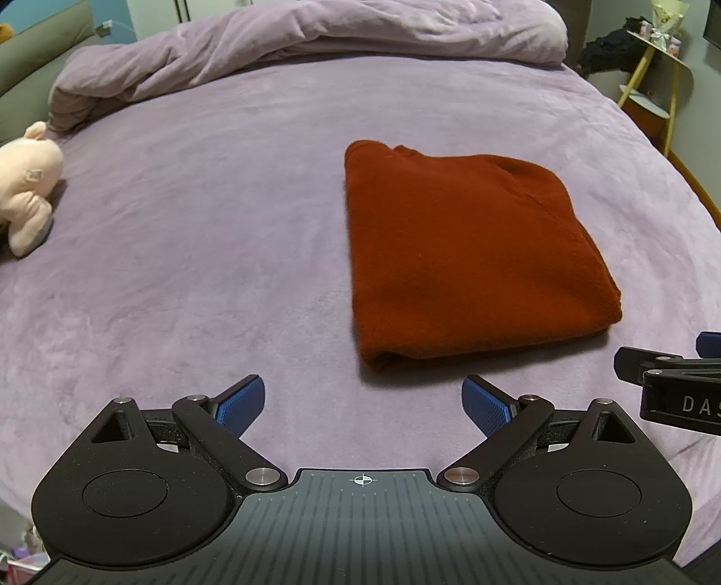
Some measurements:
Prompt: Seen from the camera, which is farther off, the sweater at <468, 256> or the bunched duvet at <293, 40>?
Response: The bunched duvet.

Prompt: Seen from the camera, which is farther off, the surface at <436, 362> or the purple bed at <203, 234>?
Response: The purple bed at <203, 234>.

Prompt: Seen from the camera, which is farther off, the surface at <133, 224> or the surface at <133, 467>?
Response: The surface at <133, 224>.

